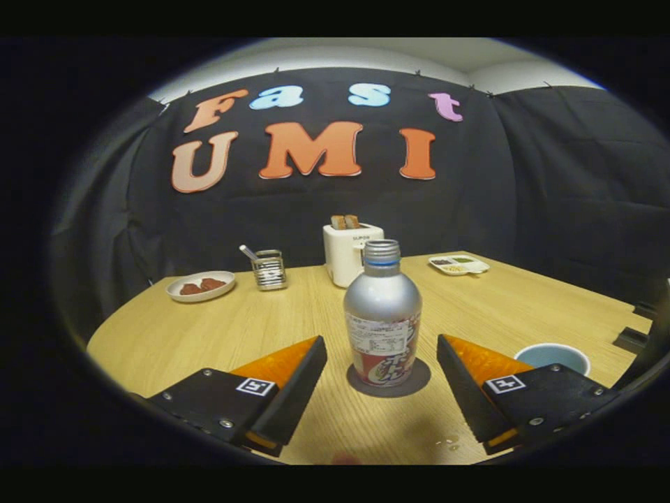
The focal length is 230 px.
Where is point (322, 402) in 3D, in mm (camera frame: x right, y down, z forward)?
(-19, 163, 173)

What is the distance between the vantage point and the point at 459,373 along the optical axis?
0.091 m

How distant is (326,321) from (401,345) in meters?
0.191

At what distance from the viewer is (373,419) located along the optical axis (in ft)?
0.475

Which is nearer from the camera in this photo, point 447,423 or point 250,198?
point 447,423

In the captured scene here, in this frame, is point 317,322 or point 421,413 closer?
point 421,413

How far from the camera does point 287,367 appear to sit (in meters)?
0.111

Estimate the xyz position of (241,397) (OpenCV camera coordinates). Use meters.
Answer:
(-0.044, 0.070, 0.073)

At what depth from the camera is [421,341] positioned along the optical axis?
0.263 m

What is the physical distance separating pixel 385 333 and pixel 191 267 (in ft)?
2.438

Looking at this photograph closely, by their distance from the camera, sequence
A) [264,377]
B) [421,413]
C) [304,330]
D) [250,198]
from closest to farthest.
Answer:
1. [264,377]
2. [421,413]
3. [304,330]
4. [250,198]

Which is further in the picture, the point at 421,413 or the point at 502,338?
the point at 502,338

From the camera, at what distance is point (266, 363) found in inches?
4.48

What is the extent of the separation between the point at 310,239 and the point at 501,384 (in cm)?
65.4

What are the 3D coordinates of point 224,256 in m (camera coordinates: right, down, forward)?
(-0.360, 0.015, 0.679)

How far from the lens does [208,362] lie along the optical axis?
233 mm

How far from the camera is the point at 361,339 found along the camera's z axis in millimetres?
175

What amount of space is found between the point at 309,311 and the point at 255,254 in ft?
0.666

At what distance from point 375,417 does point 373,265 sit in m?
0.156

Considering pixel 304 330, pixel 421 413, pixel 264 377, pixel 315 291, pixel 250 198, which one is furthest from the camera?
pixel 250 198

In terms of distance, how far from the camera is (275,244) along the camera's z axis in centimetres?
68.7

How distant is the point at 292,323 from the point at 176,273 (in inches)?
23.71

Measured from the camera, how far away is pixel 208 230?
2.149 feet
